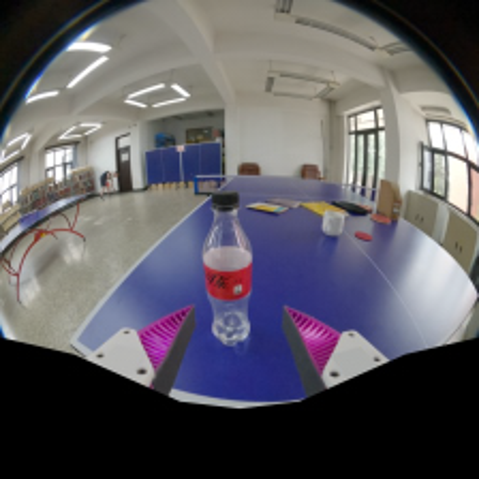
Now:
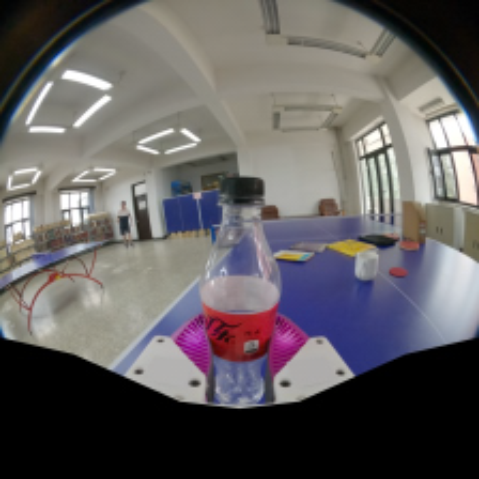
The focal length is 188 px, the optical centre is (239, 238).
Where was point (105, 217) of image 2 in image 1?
[88, 170]
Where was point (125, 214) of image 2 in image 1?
[107, 167]
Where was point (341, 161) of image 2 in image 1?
[329, 131]
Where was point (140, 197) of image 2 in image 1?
[122, 150]
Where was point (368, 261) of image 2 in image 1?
[334, 219]
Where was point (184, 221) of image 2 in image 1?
[166, 173]
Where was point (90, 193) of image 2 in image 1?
[75, 148]
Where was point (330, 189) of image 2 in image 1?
[314, 155]
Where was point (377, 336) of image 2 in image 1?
[334, 278]
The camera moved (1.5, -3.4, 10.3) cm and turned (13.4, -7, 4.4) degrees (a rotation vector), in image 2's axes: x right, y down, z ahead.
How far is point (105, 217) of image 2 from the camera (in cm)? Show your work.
Match in image 1: (88, 170)
Lens distortion: too large to triangulate
Depth ≈ 749.0 cm
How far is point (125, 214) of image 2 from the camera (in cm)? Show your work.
Match in image 1: (107, 167)
Lens distortion: too large to triangulate
Depth ≈ 582.5 cm
